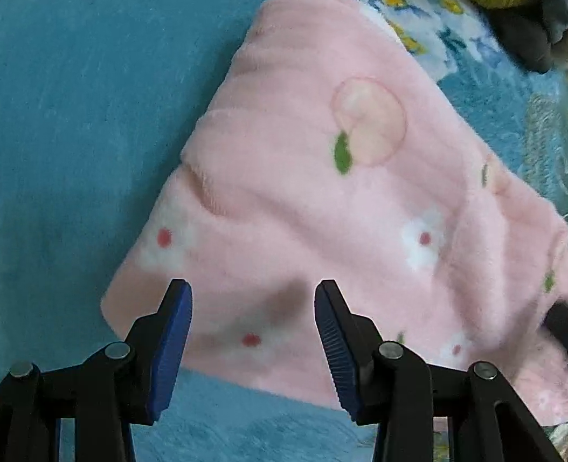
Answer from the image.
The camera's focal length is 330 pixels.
The real-world distance between the blue floral blanket seen at (64, 49) and the pink fleece garment seen at (333, 211) is approximately 19.8 cm.
From the camera's viewpoint, the farther of the spot at (341, 373) and the pink fleece garment seen at (333, 211) is the pink fleece garment seen at (333, 211).
A straight line from the spot at (264, 352) to the spot at (140, 161) would be 12.7 cm long.
From the lens, the blue floral blanket seen at (64, 49) is about 15.8 cm away.
